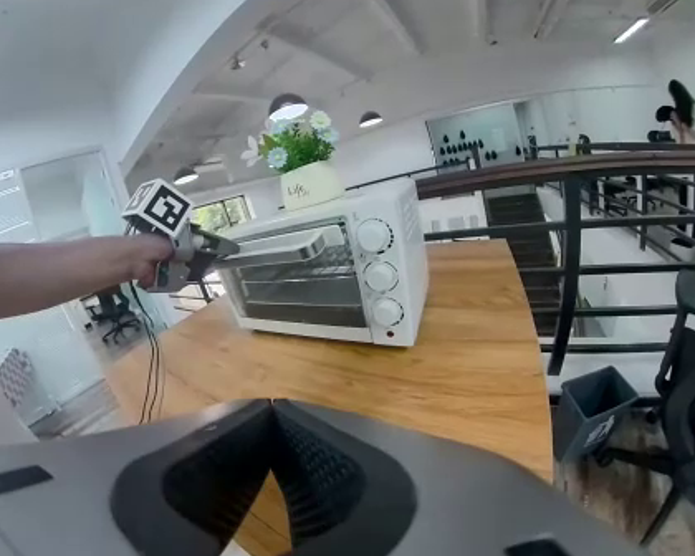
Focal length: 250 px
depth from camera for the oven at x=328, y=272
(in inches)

17.9 inches.

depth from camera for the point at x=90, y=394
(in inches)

59.8 inches.

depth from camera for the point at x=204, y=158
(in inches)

176.8 inches.

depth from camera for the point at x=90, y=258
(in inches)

8.4 inches.

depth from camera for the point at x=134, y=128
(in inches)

61.8 inches.

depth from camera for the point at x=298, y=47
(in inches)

117.4 inches.

